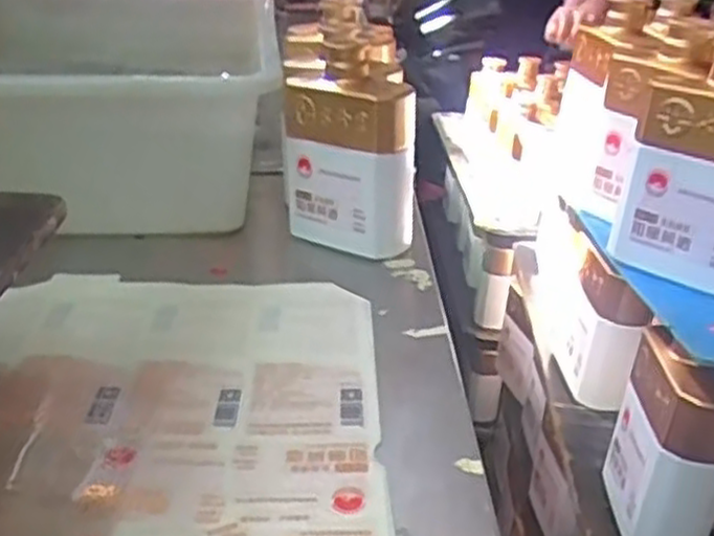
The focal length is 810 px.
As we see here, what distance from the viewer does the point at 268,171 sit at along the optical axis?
906 mm

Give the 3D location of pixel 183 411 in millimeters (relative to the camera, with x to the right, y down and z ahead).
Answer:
(-102, 85, 478)

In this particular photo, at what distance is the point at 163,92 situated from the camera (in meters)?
0.63

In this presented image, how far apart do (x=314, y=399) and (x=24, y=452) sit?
166 mm

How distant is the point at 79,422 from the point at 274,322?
158 mm

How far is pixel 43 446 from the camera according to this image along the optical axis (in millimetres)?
446

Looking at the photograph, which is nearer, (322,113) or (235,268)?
(322,113)

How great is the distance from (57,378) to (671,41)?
0.49m

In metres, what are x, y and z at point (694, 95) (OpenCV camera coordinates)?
(0.224, -0.114, 0.544)

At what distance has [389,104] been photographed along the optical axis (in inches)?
23.53

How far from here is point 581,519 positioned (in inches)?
23.84

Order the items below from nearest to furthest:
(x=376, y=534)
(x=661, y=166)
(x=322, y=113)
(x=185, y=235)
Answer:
(x=376, y=534) < (x=661, y=166) < (x=322, y=113) < (x=185, y=235)

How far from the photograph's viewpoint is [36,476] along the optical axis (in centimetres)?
42.3

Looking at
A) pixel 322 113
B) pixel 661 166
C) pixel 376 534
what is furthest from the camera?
pixel 322 113

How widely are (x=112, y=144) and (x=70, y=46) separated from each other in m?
0.58

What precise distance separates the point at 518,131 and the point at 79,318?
711mm

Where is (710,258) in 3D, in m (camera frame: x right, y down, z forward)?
(0.245, -0.007, 0.566)

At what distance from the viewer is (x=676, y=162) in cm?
55.7

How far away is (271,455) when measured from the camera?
1.464 ft

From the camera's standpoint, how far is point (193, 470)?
432 millimetres

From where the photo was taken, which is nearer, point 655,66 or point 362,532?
point 362,532

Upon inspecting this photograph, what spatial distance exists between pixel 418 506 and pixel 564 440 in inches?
12.43

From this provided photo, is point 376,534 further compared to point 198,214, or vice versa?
point 198,214
